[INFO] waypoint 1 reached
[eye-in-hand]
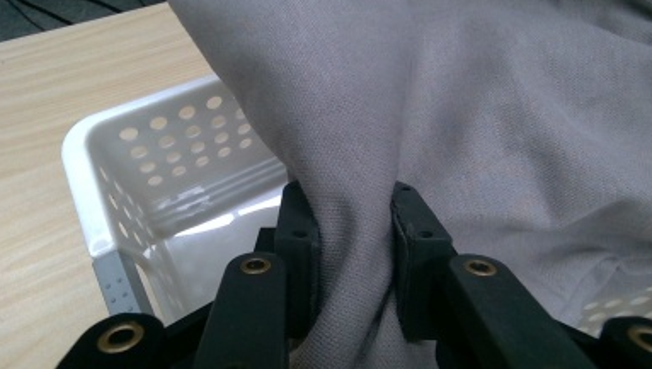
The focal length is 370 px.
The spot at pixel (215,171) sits 0.237 m from the camera.
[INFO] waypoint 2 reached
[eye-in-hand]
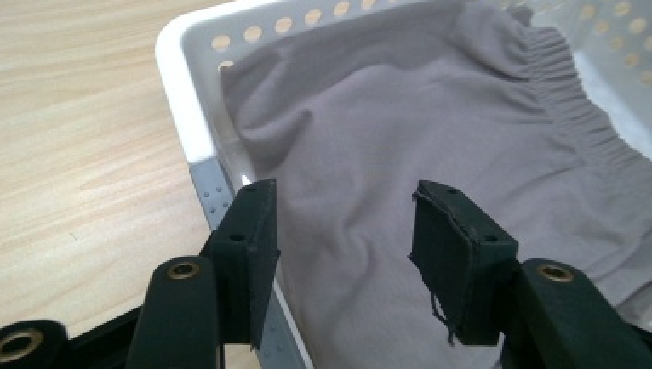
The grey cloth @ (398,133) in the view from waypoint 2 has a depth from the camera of 0.206 m.
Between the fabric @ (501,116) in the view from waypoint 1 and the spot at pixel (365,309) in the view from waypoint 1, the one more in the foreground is the spot at pixel (365,309) in the view from waypoint 1.
